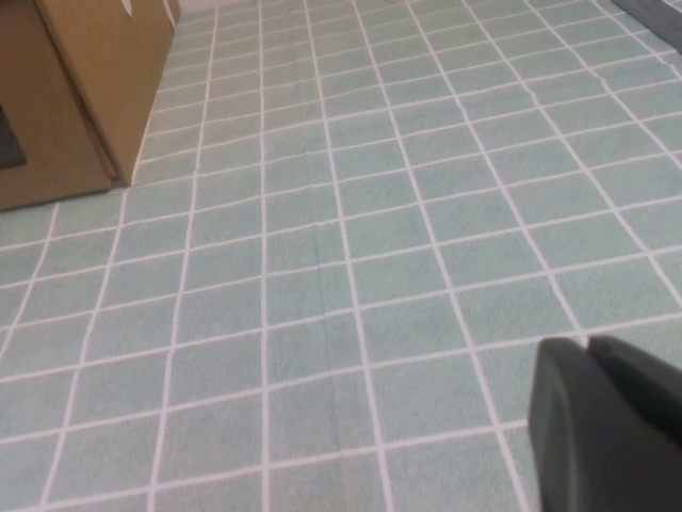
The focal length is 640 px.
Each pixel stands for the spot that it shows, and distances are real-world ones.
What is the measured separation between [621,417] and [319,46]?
0.552 meters

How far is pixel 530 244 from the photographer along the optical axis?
0.334 meters

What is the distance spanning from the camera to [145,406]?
0.972ft

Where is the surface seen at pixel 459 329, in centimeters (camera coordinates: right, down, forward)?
(5.9, 3.1, 29.8)

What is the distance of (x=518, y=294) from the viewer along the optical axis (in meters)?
0.309

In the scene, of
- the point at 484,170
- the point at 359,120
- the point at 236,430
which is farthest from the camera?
the point at 359,120

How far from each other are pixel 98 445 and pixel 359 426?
115 millimetres

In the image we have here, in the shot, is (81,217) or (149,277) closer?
(149,277)

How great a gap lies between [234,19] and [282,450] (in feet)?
1.759

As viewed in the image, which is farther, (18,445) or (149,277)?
(149,277)

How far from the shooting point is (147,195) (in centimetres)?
43.7

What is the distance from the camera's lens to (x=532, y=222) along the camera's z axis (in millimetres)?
348

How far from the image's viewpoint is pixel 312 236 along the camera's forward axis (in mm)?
371

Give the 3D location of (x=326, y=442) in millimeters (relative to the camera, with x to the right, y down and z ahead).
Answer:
(-2, 73, 265)

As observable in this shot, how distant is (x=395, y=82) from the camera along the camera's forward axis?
1.651ft

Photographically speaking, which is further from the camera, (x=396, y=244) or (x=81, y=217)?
(x=81, y=217)

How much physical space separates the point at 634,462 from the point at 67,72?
39.1cm

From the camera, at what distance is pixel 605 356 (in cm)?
10.1

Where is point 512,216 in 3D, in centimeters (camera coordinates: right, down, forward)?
(9.9, -2.6, 35.5)

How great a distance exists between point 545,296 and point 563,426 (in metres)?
0.221

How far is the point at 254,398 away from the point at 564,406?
0.211 metres

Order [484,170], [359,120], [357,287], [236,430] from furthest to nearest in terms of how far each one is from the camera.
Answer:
[359,120] > [484,170] > [357,287] > [236,430]

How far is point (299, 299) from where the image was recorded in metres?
0.333
